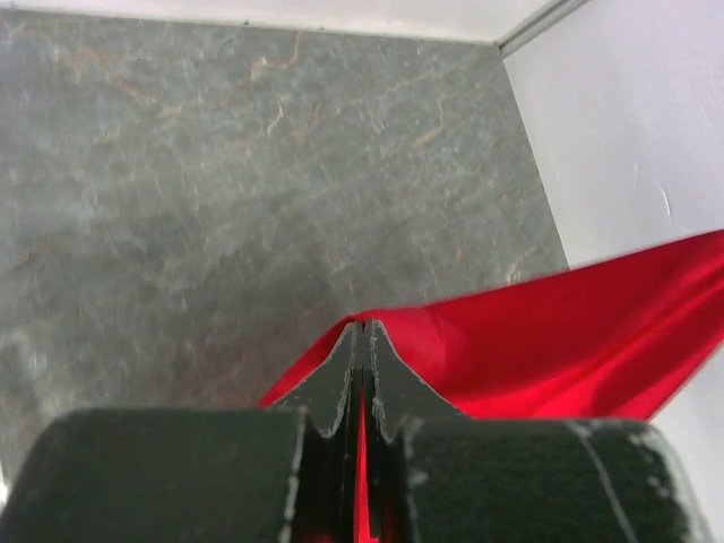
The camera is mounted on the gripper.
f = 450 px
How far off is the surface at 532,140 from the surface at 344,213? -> About 46.3 centimeters, straight-line.
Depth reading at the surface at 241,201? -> Looks like 47.1 centimeters.
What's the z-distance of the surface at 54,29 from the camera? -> Depth: 39.7 centimeters.
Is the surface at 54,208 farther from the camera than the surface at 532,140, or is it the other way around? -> The surface at 532,140 is further.
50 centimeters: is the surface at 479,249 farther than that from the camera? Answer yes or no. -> Yes
